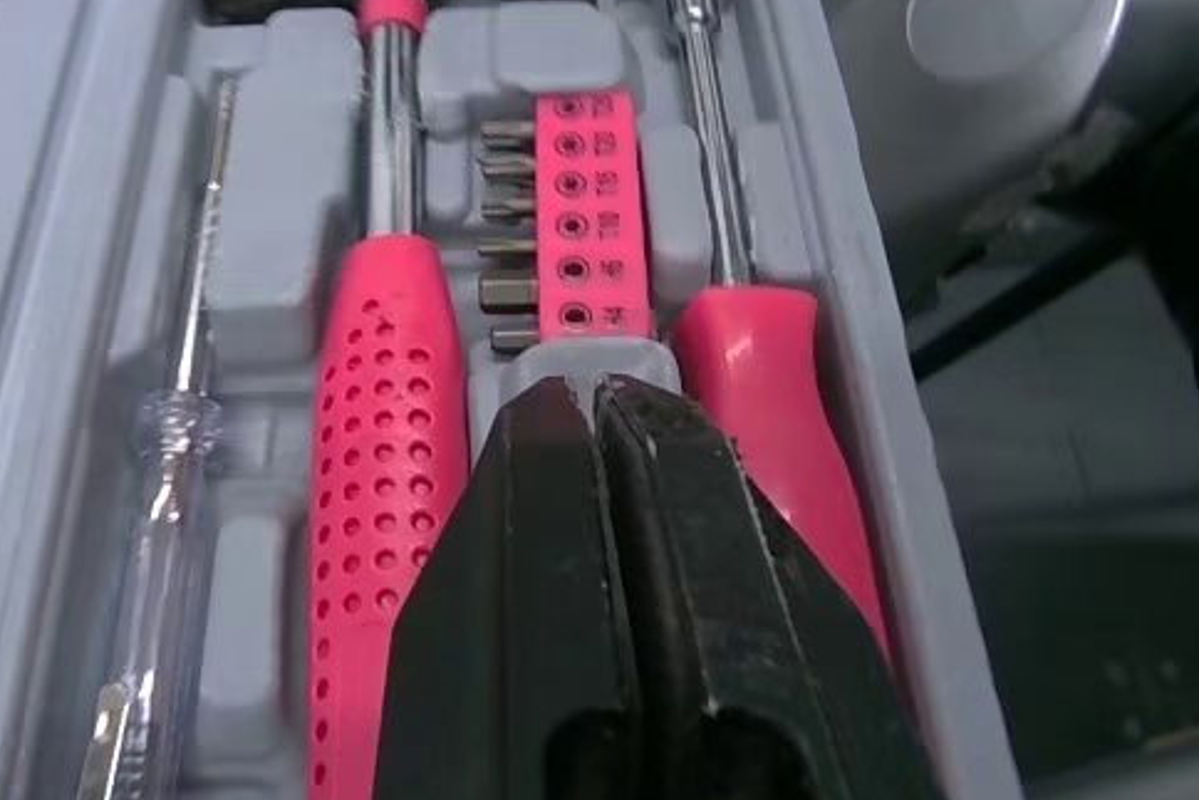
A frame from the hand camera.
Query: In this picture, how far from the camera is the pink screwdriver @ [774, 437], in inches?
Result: approx. 5.1 inches
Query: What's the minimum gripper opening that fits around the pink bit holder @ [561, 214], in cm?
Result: approx. 1.6 centimeters
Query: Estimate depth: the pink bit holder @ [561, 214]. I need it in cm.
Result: approx. 15.1 centimeters
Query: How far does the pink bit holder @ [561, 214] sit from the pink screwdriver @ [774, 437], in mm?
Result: approx. 47 millimeters
